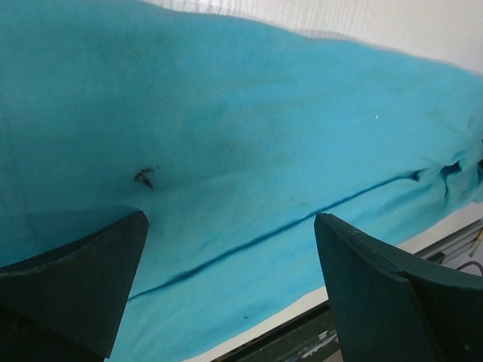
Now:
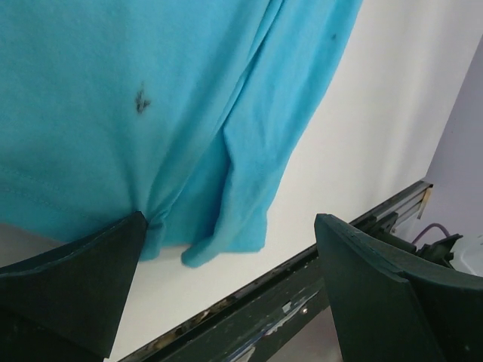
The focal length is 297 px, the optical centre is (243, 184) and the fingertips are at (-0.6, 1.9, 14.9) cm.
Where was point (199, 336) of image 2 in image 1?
[249, 355]
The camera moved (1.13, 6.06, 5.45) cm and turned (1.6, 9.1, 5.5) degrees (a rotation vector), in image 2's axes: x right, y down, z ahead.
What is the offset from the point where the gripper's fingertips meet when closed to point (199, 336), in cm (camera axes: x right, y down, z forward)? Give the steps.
Same point in image 1: (249, 355)
Lens distortion: small
Corrected for the turn = (249, 355) rotated by (-1.6, -9.1, -5.5) degrees = (219, 368)
Shift in y = 368 - 336 = 32 px
Pixels from centre = 368 - 184 = 184 px
Depth = (focal length · move down - pixels from centre · move ahead) / shift = (297 · 6.06 - 184 · 5.45) / 32 = (1799.82 - 1002.8) / 32 = 797.02 / 32 = 24.9 cm
Right of the camera ≈ -3.7 cm
Down from the camera ≈ 12.9 cm
Offset = (right, down, depth) - fingertips = (-3.7, 12.9, 24.9) - (-0.6, 1.9, 14.9) = (-3.1, 11.0, 10.0) cm
Would the fingertips close on that exact spot? no
